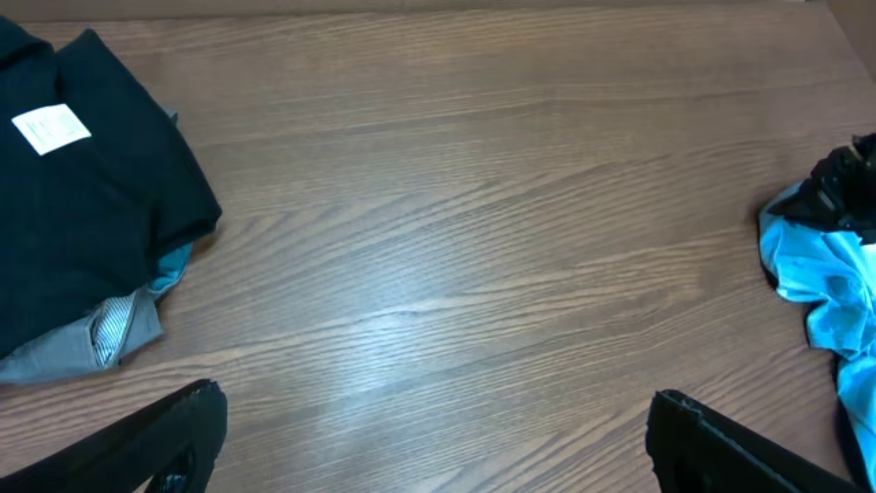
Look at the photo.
the grey garment at (x=84, y=348) left-right offset (centimetres; use signs: + is right) = -25
TCP to the grey garment at (x=84, y=348) along tool axis (centimetres) = 17
axial distance tip to the black garment at (x=107, y=200) (centimetres) = 21
